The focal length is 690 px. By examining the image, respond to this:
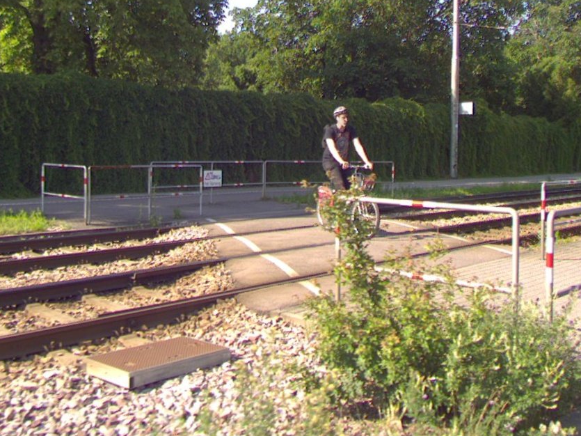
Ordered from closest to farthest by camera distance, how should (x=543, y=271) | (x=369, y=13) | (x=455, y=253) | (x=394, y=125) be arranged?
(x=543, y=271) → (x=455, y=253) → (x=394, y=125) → (x=369, y=13)

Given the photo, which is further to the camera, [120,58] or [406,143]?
[406,143]

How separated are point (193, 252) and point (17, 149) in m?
8.62

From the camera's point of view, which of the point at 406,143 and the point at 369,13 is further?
the point at 369,13

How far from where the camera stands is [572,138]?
144 feet

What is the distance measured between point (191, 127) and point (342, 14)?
1913 centimetres

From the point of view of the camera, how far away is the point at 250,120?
22005 mm

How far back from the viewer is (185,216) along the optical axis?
13740mm

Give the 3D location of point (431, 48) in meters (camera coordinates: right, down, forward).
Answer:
(7.07, -8.30, 35.62)

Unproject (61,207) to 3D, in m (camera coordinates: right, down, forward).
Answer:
(-4.85, -0.20, 14.24)

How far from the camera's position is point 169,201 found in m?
16.3

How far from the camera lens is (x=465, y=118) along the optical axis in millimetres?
32994

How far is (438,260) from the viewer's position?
8959 mm

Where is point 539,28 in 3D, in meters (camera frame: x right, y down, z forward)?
(18.69, -13.89, 54.22)

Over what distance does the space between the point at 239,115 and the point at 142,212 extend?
8.25 meters

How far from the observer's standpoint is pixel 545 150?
40.9 m

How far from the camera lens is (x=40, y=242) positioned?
998 cm

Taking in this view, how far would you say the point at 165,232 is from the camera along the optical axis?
11722mm

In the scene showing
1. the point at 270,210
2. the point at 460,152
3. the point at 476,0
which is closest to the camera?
the point at 270,210

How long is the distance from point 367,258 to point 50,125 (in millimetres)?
10637

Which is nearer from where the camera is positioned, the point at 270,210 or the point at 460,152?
the point at 270,210

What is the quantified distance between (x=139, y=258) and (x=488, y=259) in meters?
4.54

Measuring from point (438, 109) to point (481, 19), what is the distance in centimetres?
465
